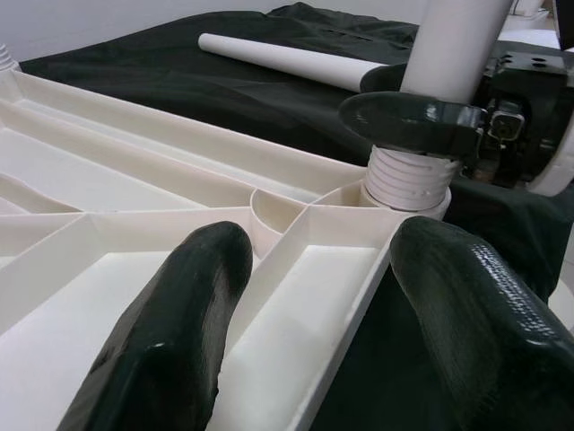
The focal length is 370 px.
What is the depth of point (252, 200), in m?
0.200
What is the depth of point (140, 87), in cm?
36.2
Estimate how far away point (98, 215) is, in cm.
18.3
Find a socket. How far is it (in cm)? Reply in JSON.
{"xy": [403, 183], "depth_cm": 19.7}
